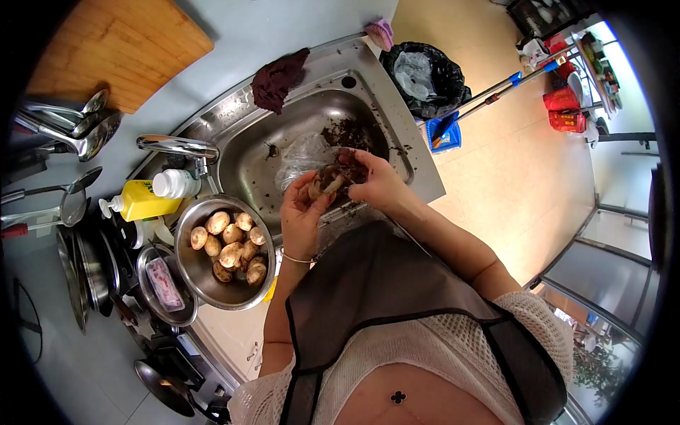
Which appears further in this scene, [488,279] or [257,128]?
[257,128]

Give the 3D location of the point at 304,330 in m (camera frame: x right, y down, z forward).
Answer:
(-0.035, 0.137, 0.238)

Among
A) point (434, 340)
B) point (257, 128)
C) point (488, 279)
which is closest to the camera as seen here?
point (434, 340)

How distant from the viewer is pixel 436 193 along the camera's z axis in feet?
1.70

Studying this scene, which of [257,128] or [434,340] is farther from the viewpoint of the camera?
[257,128]

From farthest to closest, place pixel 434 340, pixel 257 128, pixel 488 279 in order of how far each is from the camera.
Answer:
pixel 257 128
pixel 488 279
pixel 434 340

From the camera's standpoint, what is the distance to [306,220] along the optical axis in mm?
306

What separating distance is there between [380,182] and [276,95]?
0.40 meters

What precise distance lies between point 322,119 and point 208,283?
59.3 cm

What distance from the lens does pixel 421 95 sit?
32.94 inches

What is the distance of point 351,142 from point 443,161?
0.87 meters

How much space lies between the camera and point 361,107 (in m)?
0.62

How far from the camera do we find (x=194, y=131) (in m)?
0.49

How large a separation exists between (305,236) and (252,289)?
313mm

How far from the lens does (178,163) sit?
476mm

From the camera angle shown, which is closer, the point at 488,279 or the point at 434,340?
the point at 434,340

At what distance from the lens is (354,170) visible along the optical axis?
32.5cm

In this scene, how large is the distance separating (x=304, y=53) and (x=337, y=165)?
1.200 feet

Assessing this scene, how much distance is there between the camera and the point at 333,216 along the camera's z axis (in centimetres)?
54.1

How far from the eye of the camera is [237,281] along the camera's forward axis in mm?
521

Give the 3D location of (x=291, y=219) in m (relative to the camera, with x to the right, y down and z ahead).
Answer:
(-0.060, 0.002, 0.307)

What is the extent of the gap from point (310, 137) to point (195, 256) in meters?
0.47

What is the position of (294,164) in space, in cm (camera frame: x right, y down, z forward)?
(-10.7, -14.8, 58.1)
